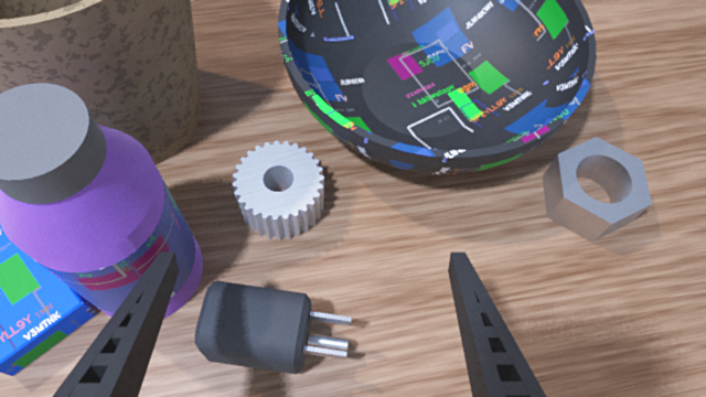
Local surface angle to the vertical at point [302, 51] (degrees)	35
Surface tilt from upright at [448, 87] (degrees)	90
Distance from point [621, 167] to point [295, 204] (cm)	14.7
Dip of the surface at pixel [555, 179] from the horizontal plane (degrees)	89
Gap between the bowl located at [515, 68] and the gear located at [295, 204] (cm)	1.2
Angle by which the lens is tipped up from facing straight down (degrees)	28
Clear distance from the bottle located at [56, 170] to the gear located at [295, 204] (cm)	2.2
